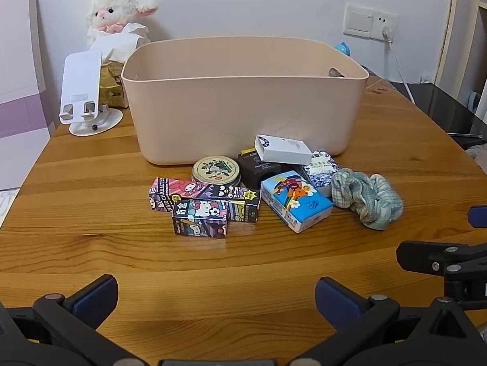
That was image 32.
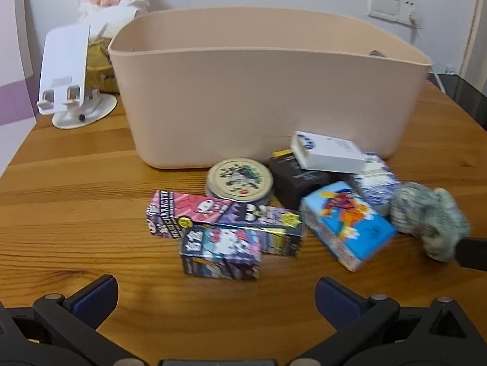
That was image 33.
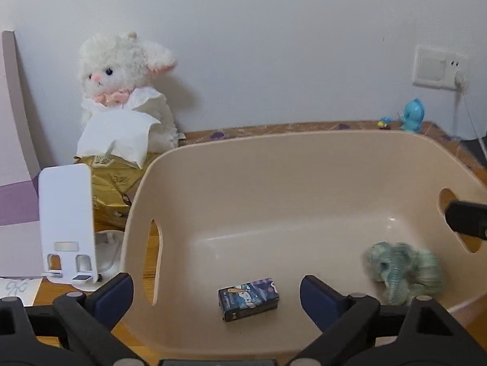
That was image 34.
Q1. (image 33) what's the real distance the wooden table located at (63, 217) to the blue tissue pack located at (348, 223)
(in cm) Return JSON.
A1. {"estimate_cm": 23.4}

